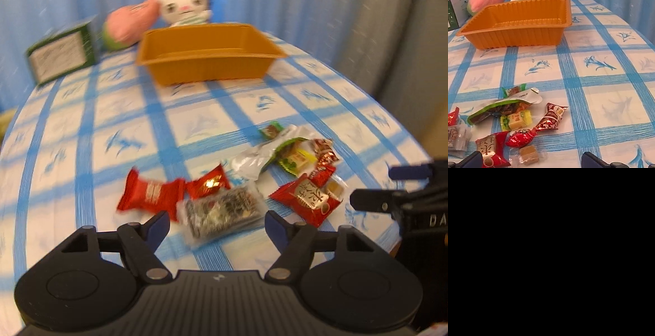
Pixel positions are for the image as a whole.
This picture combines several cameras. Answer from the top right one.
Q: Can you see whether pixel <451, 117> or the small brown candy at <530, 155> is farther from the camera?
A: Pixel <451, 117>.
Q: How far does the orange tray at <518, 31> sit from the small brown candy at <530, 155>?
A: 26.6 cm.
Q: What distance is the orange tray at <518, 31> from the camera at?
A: 36.6 cm.
